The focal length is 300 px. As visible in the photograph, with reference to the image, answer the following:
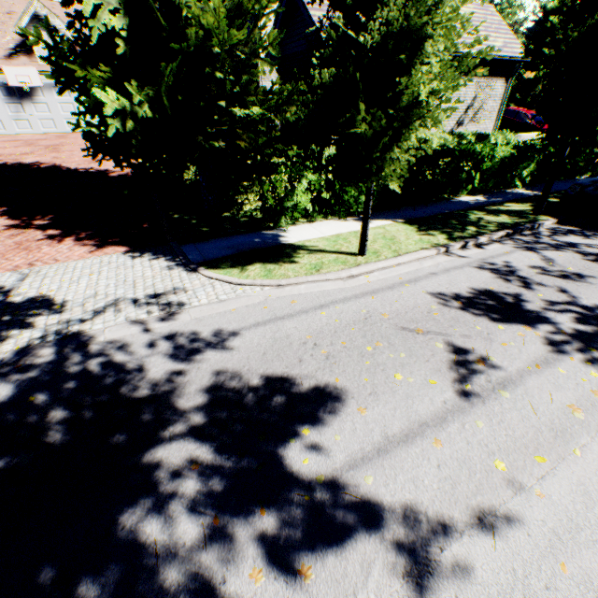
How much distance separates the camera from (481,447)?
10.9 ft

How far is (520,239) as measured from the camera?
8367 mm

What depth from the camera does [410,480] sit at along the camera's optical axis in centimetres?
301

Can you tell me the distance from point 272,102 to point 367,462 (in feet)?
29.8

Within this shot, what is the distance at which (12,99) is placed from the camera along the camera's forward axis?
1950 cm

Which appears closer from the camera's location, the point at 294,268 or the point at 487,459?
the point at 487,459

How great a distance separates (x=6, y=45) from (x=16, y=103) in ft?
11.3

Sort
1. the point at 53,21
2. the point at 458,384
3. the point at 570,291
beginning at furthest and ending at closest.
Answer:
the point at 53,21
the point at 570,291
the point at 458,384

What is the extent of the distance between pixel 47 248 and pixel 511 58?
20.1 metres

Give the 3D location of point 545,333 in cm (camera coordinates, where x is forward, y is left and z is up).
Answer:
(495, -407, -56)

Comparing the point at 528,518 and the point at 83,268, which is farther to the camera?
the point at 83,268

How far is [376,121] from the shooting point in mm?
4609

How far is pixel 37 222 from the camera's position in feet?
28.6

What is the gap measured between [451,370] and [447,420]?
893 millimetres

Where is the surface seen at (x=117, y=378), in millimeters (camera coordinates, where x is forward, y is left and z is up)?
(4117, 2502, -1100)

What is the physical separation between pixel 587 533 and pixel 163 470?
3.99 metres

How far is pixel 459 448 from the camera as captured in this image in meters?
3.29

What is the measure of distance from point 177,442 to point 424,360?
347 cm

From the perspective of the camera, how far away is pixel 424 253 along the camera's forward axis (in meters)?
7.35

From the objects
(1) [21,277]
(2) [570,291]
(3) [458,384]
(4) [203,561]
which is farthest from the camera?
(1) [21,277]

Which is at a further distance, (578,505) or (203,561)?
(578,505)

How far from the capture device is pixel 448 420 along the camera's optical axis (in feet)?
11.8

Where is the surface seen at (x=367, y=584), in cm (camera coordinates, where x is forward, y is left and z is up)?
(236, -54, -225)
